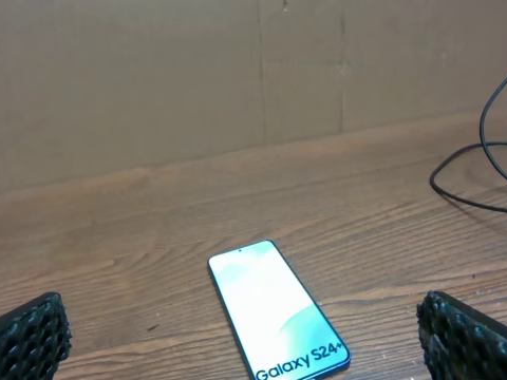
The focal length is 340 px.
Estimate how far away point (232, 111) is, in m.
0.598
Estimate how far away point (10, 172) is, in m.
0.575
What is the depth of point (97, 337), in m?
0.300
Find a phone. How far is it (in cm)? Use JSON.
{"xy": [293, 347], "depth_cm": 26.0}
